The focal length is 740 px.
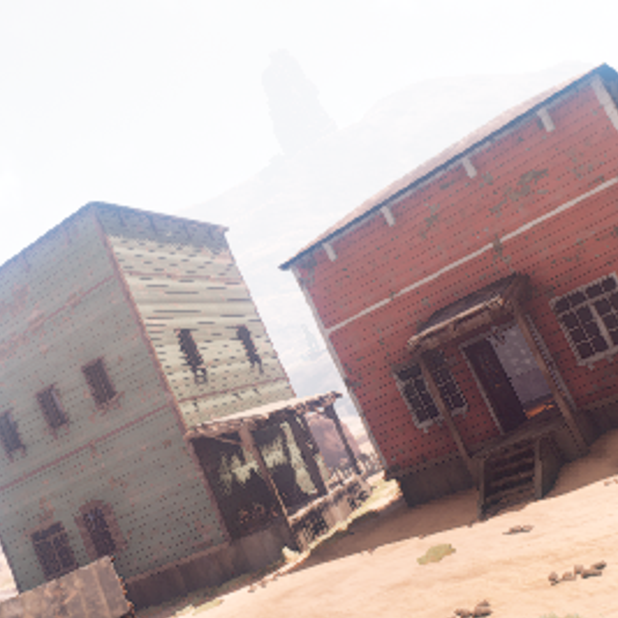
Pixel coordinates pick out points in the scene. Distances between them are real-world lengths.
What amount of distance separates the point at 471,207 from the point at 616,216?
2952mm

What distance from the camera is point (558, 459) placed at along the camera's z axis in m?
15.3

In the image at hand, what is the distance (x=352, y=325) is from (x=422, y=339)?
123 inches

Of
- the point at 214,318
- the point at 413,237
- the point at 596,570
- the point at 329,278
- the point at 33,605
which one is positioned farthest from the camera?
the point at 214,318

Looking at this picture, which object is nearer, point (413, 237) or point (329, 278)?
point (413, 237)

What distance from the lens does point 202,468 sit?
19.5 metres

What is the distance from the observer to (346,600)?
11.9 metres

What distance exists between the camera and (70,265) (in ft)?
69.0

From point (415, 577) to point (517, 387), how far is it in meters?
14.9

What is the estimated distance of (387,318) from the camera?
18.9 meters

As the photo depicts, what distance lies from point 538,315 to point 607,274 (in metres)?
1.59

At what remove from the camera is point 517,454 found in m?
15.7

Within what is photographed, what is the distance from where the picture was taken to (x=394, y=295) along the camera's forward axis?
1877 cm

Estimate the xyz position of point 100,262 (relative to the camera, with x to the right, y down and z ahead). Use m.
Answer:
(-6.02, -1.28, 20.65)

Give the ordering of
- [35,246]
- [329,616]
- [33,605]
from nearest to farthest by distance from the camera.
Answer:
1. [33,605]
2. [329,616]
3. [35,246]

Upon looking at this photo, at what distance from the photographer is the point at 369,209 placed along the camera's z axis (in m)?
18.7

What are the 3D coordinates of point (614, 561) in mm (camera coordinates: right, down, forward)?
(3449, 2954, 8972)

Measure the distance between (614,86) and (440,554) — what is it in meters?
10.9

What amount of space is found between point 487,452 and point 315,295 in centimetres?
626

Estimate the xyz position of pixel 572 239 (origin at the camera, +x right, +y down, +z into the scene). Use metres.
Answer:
(5.38, -1.37, 16.76)

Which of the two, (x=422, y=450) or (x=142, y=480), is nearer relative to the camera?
(x=422, y=450)

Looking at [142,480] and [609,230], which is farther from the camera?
[142,480]

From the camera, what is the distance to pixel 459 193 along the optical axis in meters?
17.8
